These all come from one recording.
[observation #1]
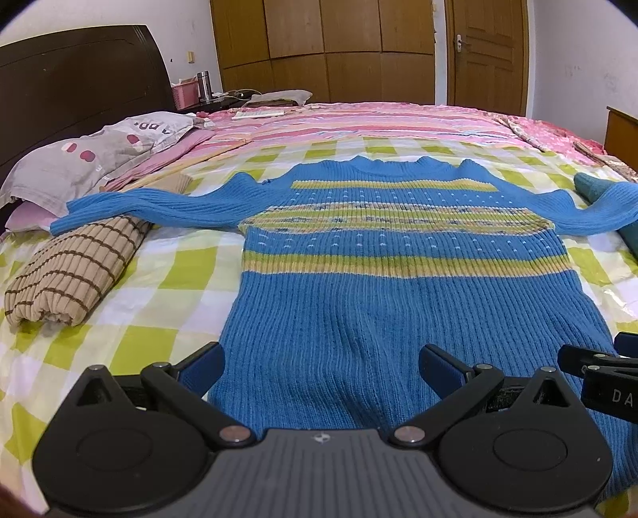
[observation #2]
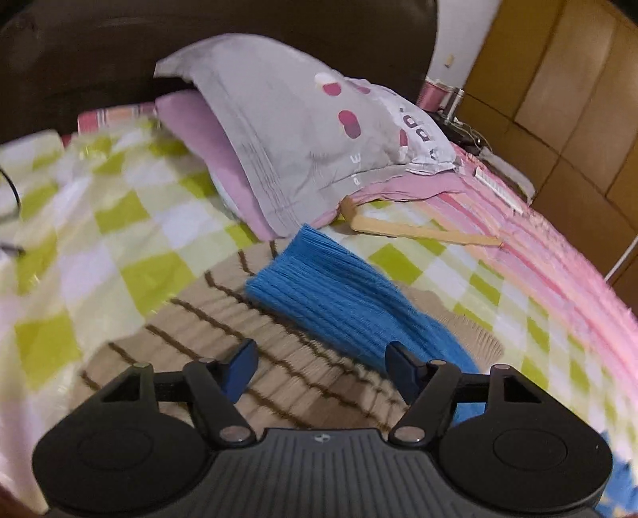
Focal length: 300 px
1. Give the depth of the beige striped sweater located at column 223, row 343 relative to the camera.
From the lens, the beige striped sweater located at column 223, row 343 is about 0.160 meters away.
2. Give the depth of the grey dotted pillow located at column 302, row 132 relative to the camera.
The grey dotted pillow located at column 302, row 132 is at a depth of 0.299 meters.
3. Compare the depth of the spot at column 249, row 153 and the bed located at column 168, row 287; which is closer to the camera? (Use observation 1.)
When the spot at column 249, row 153 and the bed located at column 168, row 287 are compared by distance to the camera, the closer is the bed located at column 168, row 287.
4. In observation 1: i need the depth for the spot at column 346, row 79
Judging by eye, the spot at column 346, row 79 is 1.913 meters from the camera.
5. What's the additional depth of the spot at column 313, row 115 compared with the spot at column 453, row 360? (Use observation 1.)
From the camera, the spot at column 313, row 115 is more distant than the spot at column 453, row 360 by 0.793 meters.
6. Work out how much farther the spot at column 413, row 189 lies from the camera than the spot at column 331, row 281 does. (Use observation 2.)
The additional distance from the camera to the spot at column 413, row 189, beyond the spot at column 331, row 281, is 0.321 meters.
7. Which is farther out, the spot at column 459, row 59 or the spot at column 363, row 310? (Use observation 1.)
Of the spot at column 459, row 59 and the spot at column 363, row 310, the one farther from the camera is the spot at column 459, row 59.
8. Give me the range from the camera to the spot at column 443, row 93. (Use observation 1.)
The camera sees the spot at column 443, row 93 at a depth of 2.236 meters.
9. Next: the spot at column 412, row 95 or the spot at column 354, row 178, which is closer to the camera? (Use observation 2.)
Between the spot at column 412, row 95 and the spot at column 354, row 178, the one more in the foreground is the spot at column 354, row 178.
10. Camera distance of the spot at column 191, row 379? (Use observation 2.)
The camera's distance to the spot at column 191, row 379 comes out to 0.082 meters.
